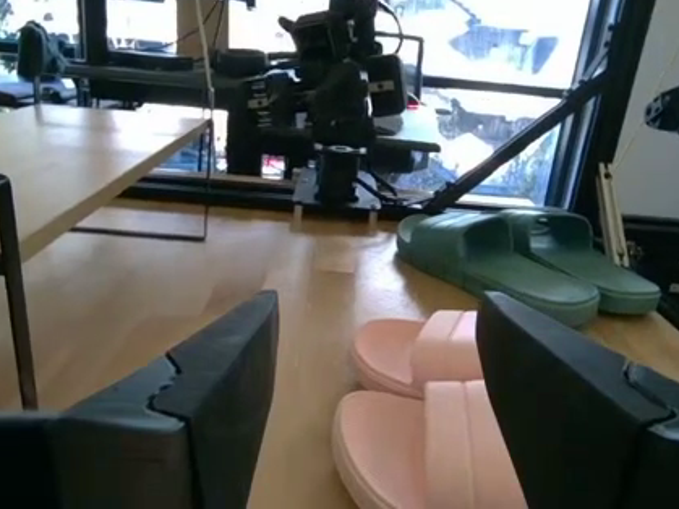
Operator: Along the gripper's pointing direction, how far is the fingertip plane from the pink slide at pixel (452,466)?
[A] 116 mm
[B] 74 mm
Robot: A
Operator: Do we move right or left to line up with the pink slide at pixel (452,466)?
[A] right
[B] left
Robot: A
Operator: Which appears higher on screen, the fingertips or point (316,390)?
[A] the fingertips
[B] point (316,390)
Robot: A
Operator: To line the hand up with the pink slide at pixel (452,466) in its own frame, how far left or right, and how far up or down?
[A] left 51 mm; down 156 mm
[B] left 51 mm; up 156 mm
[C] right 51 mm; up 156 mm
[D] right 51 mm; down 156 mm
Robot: D
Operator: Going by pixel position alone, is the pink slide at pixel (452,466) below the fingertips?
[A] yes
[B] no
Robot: A
